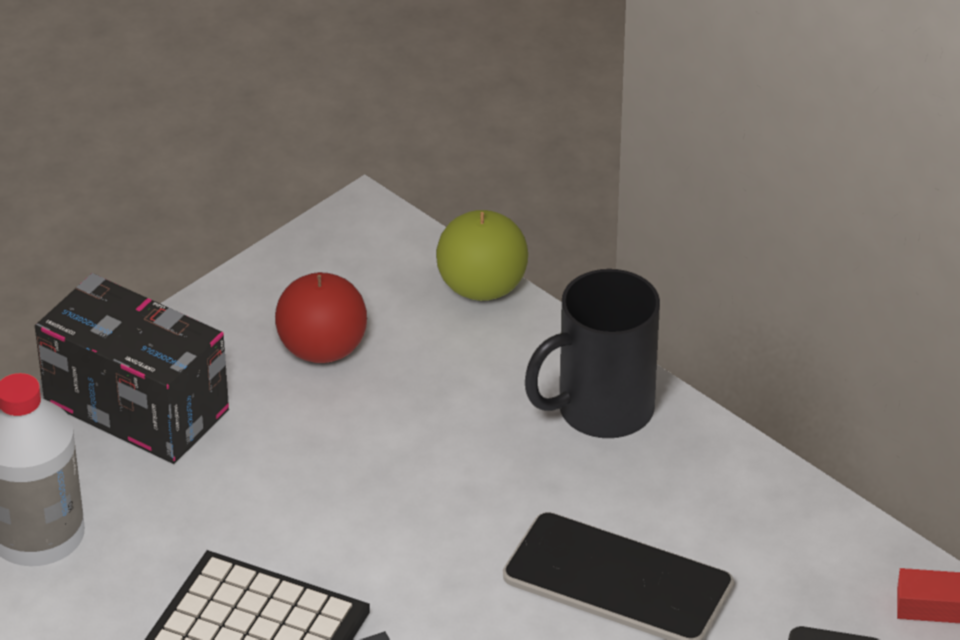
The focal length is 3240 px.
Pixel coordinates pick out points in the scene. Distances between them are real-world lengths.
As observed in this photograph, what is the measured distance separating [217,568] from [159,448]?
13.8 centimetres

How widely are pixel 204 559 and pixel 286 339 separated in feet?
0.72

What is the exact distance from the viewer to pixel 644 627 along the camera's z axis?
228.6 cm

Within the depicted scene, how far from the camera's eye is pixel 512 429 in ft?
8.02

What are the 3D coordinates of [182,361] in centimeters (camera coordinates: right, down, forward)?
(-21.9, 3.1, 237.8)

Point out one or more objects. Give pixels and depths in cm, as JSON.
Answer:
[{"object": "box", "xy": [133, 367], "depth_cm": 237.4}, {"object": "mug", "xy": [603, 354], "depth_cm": 237.8}]

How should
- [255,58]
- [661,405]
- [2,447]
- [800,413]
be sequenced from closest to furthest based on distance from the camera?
[2,447]
[661,405]
[800,413]
[255,58]

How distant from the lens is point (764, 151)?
2.81 metres

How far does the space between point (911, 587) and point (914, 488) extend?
1.997ft

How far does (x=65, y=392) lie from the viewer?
8.000 ft

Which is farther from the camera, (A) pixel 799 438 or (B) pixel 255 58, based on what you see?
(B) pixel 255 58

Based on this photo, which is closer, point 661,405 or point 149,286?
point 661,405

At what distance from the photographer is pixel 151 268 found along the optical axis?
156.36 inches

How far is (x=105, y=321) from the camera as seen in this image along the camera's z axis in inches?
94.91

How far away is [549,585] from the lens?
2313mm

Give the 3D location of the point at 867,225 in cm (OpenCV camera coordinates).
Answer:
(33.1, -8.1, 276.0)

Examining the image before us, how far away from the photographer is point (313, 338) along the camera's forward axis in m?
2.46

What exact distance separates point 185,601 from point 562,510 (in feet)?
0.95
